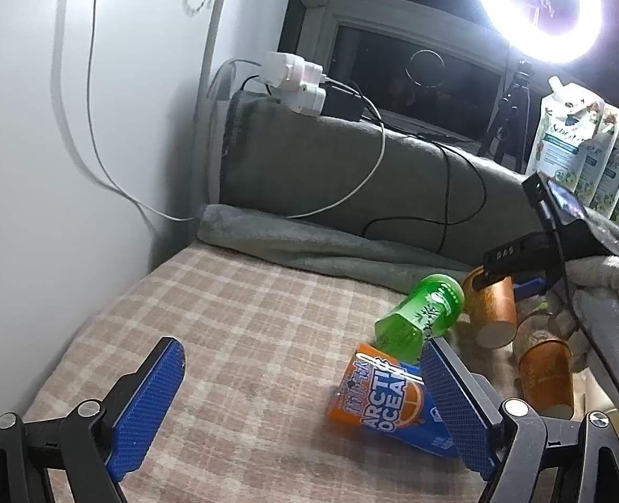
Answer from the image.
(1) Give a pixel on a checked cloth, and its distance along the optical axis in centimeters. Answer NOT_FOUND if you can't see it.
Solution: column 229, row 323, 32 centimetres
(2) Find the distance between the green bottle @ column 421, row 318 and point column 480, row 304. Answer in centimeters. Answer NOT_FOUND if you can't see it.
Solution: Roughly 9 centimetres in a straight line.
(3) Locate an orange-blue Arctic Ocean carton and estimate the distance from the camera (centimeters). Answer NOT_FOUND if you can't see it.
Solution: column 389, row 403, 21 centimetres
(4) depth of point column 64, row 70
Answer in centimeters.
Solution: About 19 centimetres from the camera.
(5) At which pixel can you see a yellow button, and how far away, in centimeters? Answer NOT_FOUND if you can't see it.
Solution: NOT_FOUND
